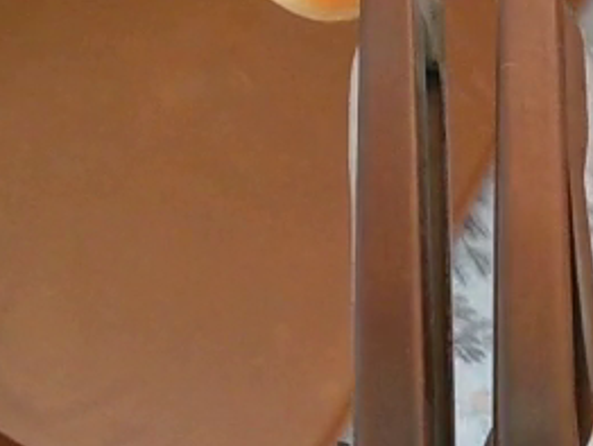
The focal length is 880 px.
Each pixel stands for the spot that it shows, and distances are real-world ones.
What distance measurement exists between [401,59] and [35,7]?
380 millimetres

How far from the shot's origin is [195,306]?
0.397 m

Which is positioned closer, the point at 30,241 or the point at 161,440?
the point at 161,440

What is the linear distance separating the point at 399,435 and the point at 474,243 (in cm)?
31.4

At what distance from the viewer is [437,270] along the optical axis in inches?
3.48

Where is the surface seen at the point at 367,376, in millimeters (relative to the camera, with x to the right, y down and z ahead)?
(7, 15, 85)

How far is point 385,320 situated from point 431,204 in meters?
0.013

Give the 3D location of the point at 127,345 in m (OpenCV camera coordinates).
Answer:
(-0.071, 0.053, 0.398)

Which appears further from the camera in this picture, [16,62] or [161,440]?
[16,62]

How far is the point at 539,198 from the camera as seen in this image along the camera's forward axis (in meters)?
0.088

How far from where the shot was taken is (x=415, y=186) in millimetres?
90

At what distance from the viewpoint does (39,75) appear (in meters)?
0.435

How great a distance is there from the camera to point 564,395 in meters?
0.080

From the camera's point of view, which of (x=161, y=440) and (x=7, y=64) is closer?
(x=161, y=440)

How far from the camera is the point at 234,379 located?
387 millimetres

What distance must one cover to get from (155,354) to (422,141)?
31.8 centimetres

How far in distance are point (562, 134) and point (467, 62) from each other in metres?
0.324

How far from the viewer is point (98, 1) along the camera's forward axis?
44.0 centimetres

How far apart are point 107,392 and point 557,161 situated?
33.3 centimetres

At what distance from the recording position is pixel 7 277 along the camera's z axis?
0.414 metres

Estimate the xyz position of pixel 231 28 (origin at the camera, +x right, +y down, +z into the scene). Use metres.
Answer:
(-0.029, -0.092, 0.426)
